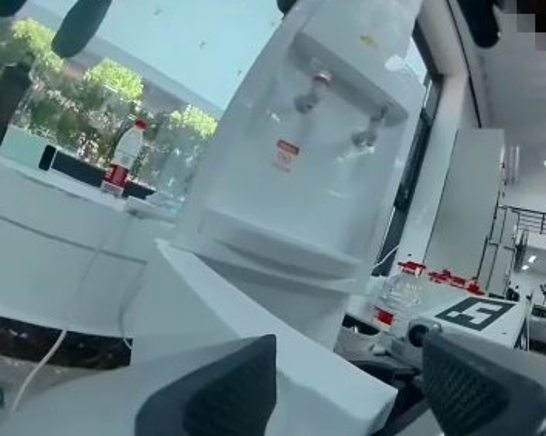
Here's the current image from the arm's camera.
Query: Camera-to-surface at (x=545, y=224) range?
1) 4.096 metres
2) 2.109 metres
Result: 1
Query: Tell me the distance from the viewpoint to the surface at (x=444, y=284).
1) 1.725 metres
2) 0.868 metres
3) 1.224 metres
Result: 2
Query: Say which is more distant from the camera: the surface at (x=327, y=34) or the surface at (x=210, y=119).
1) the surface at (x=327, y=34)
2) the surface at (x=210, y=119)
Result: 2
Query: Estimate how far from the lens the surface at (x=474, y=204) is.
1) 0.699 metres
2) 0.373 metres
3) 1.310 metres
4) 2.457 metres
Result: 3
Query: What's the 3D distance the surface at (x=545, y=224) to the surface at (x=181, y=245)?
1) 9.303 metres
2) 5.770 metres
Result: 1
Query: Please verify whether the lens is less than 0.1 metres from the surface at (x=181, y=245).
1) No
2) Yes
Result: 1
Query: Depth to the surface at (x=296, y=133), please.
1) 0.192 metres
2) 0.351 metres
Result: 2
